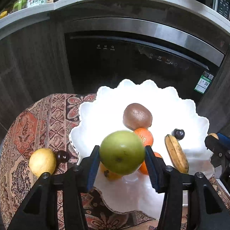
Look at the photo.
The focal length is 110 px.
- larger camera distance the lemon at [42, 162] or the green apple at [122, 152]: the lemon
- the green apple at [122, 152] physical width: 1.7 inches
